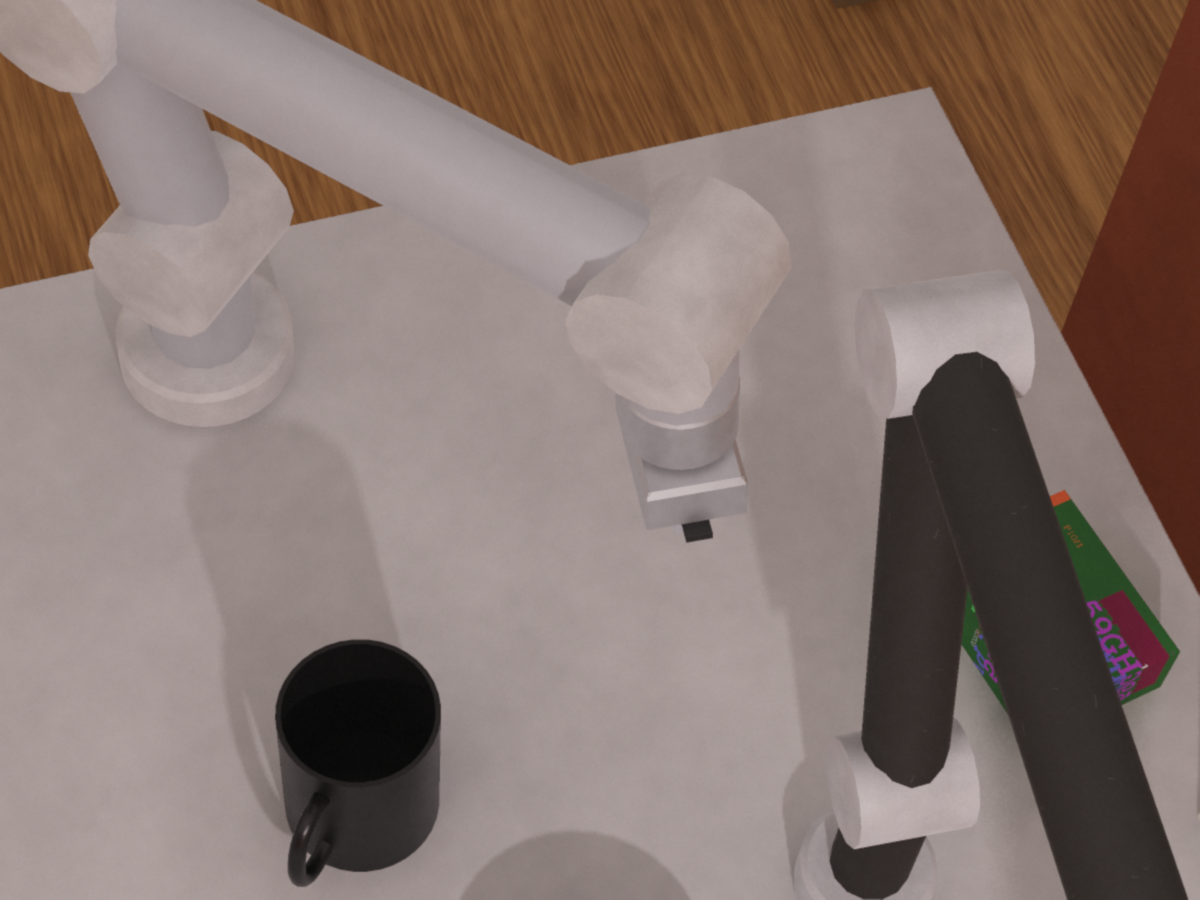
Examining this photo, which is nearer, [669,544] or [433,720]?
[433,720]

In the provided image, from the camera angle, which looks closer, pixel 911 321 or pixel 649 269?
pixel 911 321

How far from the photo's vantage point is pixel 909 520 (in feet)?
3.686

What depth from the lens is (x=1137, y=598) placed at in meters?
1.440

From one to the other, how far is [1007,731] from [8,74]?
1672 mm

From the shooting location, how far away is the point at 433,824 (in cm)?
137.8

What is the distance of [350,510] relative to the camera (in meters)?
1.493

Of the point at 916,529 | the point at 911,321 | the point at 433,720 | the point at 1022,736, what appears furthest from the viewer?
the point at 433,720

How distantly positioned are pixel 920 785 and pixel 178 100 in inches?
21.89

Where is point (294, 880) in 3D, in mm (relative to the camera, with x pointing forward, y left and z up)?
(1296, 166, -234)

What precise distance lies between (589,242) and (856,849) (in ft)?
1.186

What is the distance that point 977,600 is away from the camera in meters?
1.019

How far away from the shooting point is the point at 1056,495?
4.844 feet

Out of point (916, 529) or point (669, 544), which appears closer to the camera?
point (916, 529)

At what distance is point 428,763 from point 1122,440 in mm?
930

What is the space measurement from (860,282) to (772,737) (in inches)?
13.81

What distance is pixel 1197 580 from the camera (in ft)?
6.430

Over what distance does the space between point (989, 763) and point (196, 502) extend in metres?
0.512

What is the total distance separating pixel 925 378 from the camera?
105.6 centimetres

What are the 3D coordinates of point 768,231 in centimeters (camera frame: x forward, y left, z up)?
(123.2, -8.7, 11.3)

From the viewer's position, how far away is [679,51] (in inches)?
109.84

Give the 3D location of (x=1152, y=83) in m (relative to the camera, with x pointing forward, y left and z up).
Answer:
(2.811, -0.650, 0.431)

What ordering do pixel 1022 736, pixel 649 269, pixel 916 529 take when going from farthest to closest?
1. pixel 649 269
2. pixel 916 529
3. pixel 1022 736
